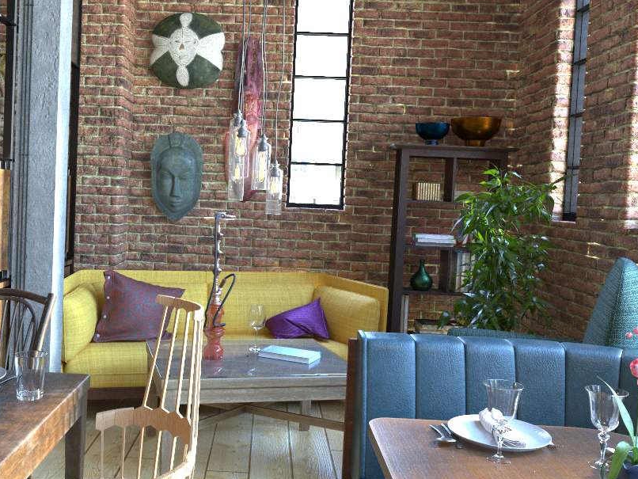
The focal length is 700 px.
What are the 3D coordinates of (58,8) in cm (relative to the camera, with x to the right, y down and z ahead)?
(-128, -114, 330)

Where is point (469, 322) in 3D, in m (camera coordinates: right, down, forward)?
(0.81, 0.45, 3.88)

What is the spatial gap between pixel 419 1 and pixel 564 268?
83.5 inches

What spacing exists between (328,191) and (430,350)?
2.74 m

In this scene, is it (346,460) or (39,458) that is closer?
(39,458)

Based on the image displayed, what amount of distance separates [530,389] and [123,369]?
7.41 ft

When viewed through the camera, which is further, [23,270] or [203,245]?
[203,245]

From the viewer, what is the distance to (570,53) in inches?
170

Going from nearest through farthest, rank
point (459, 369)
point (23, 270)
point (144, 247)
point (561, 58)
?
point (459, 369)
point (23, 270)
point (561, 58)
point (144, 247)

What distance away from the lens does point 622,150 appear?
3485 mm

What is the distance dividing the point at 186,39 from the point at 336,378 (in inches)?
105

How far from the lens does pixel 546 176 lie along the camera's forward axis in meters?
4.39

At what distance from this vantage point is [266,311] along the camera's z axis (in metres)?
4.64

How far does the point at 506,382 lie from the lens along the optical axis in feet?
6.11

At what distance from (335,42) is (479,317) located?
232 centimetres

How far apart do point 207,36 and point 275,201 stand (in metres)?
1.85

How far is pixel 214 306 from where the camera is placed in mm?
3296

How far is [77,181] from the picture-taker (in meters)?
4.48

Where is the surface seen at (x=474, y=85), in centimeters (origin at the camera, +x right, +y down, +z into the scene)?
(108, -108, 499)

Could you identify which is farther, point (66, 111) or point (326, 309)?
point (326, 309)

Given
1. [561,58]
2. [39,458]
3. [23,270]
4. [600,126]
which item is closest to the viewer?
[39,458]

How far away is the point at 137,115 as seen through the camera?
483cm

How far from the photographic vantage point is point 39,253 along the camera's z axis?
11.0 ft
